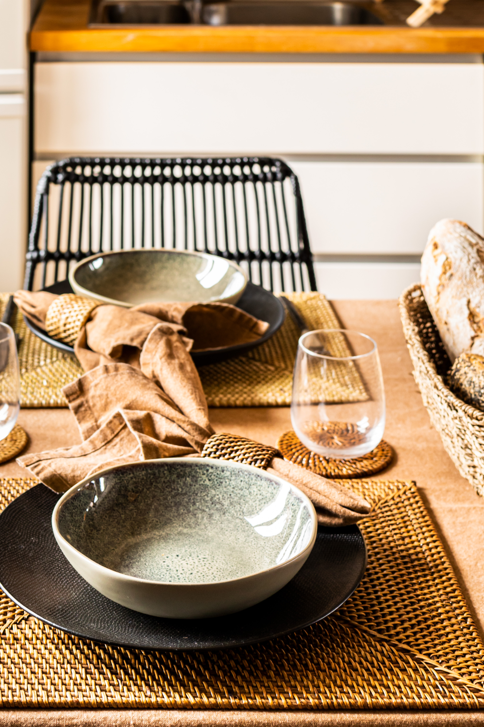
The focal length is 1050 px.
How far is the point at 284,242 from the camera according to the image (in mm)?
2410

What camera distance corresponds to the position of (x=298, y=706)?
65 cm

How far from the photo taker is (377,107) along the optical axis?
2415 millimetres

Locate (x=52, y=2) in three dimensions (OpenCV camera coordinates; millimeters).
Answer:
(-502, -954, 2729)

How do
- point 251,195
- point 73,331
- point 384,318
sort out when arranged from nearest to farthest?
point 73,331 < point 384,318 < point 251,195

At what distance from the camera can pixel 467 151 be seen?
2.46 m

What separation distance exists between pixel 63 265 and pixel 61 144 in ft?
1.01

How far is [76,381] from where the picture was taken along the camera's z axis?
983 millimetres

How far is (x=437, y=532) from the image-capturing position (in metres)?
0.85

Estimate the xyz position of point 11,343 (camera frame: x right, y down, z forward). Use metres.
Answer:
(-0.20, -0.02, 0.91)

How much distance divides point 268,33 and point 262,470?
1740 mm

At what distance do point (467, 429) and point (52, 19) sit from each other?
6.31ft

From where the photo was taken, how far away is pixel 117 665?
2.22ft

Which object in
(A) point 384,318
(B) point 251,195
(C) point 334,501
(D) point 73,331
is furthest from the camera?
(B) point 251,195

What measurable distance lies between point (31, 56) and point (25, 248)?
0.44m

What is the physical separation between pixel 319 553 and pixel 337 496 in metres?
0.05

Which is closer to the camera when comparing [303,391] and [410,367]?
[303,391]

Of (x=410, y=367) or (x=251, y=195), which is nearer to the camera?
(x=410, y=367)

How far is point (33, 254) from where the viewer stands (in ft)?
4.79

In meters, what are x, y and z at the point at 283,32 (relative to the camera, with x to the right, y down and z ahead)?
(0.09, -0.74, 2.34)

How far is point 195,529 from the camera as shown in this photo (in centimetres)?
80

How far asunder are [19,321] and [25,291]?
43 millimetres

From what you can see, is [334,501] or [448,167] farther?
[448,167]
